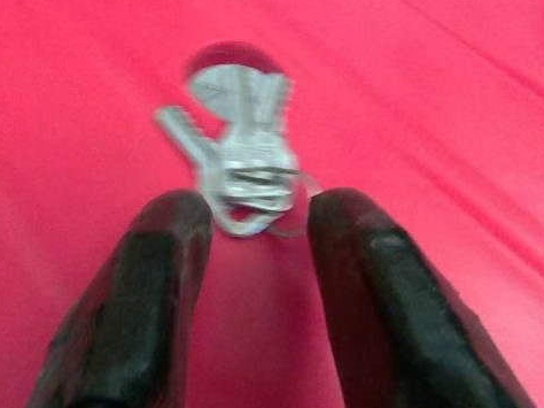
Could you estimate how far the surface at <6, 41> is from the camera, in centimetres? 12.0
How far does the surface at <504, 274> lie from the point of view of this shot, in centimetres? 12.0
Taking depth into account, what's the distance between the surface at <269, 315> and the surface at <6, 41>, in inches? 4.0
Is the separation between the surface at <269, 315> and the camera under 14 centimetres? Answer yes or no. Yes.
